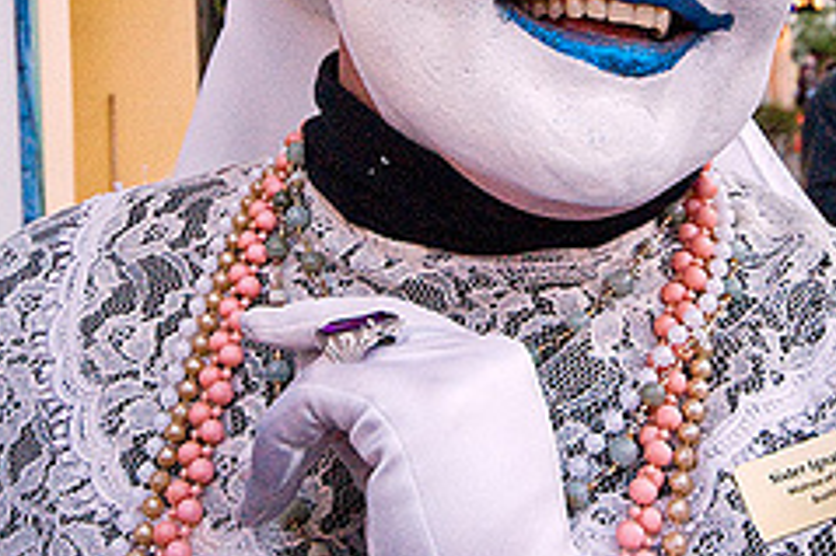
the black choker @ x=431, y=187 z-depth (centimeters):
64
